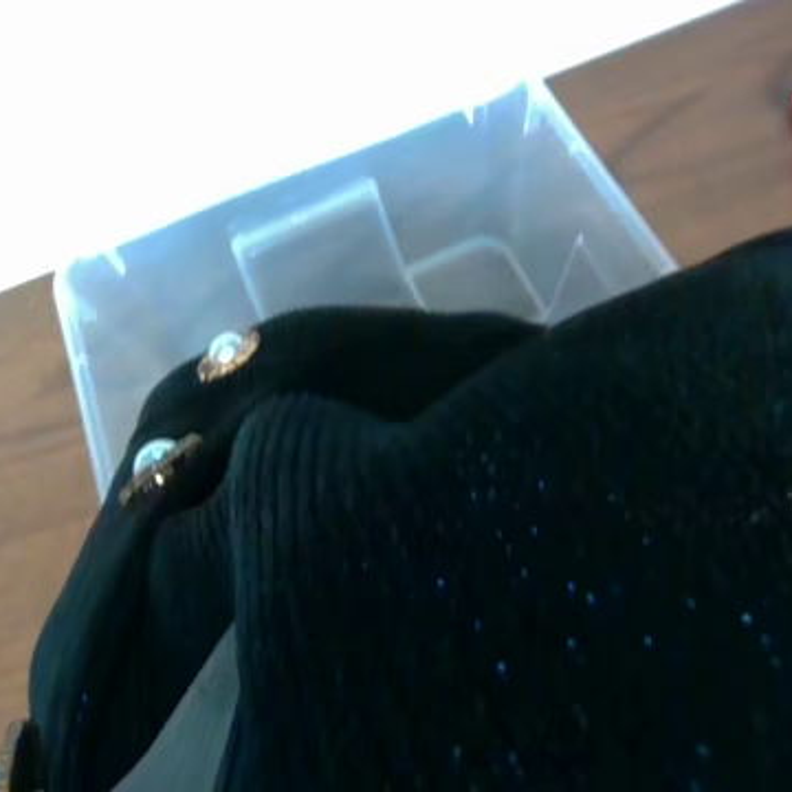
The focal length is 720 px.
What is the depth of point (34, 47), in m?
0.40
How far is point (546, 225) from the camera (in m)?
0.41
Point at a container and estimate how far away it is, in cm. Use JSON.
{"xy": [471, 218], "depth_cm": 46.7}
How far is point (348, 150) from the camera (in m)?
0.40
